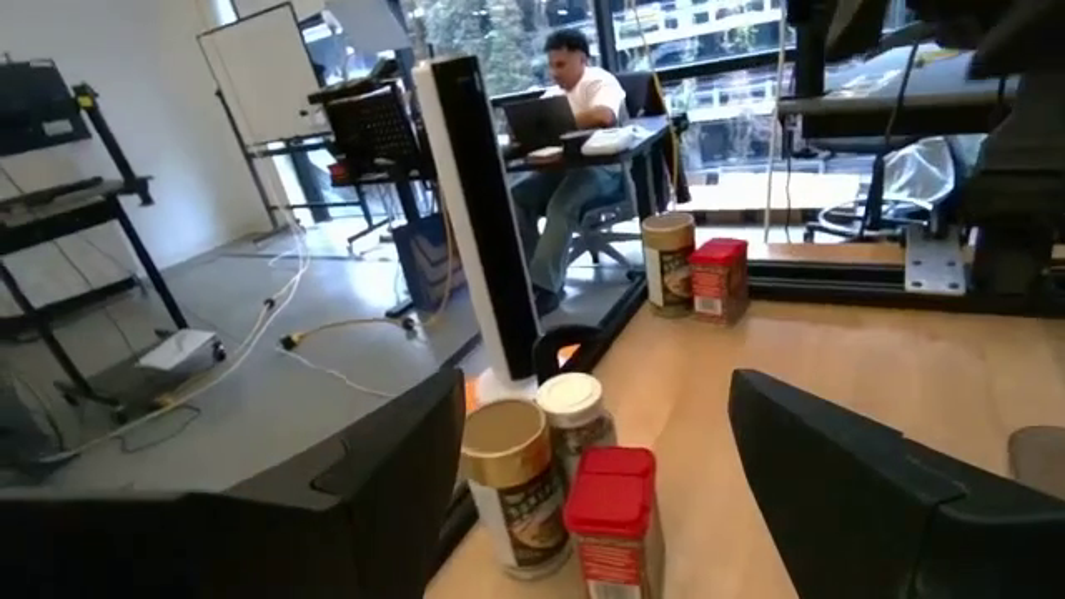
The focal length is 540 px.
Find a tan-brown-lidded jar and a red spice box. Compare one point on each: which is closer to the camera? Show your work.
Tan-brown-lidded jar: at (508, 465), depth ≈ 31.7 cm
Red spice box: at (716, 260), depth ≈ 56.9 cm
Compare the depths: 31.7 < 56.9
Closer: tan-brown-lidded jar
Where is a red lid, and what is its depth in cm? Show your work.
Location: (611, 493)
Edges: (570, 490), (653, 494)
Size in the image = √((653 − 570)² + (494 − 490)²) = 83 px
True size ≈ 4.8 cm
Depth = focal length × true size / size in the image = 540 × 4.8 / 83 = 31.2 cm
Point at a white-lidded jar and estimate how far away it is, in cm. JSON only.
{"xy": [571, 391], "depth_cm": 36.3}
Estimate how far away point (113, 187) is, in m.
2.50
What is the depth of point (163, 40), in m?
3.68
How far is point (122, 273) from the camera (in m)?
3.38
